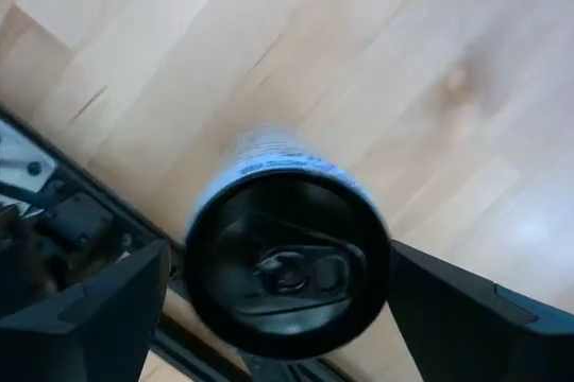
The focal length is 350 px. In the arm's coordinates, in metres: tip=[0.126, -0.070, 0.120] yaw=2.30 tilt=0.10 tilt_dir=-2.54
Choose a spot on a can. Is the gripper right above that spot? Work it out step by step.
Can: pixel (289, 247)
Spot straight below the gripper: (270, 254)
Gap right in the image ≈ 0.005 m
Gap up in the image ≈ 0.007 m
Image right, in the arm's axes = (cos(yaw), sin(yaw)) = (cos(2.30), sin(2.30)) = (-0.666, 0.746)
Image up, in the arm's axes = (-sin(yaw), cos(yaw)) = (-0.746, -0.666)
Move = gap right × image right + gap up × image up = 0.005 × (-0.666, 0.746) + 0.007 × (-0.746, -0.666) = (-0.009, -0.001) m
Goal = tip + move = (0.126, -0.070) + (-0.009, -0.001) = (0.117, -0.071) m
Distance to move = √((-0.009)² + (-0.001)²) = 0.009 m
Lined up (within 0.02 m)? 0.009 < 0.02, so yes
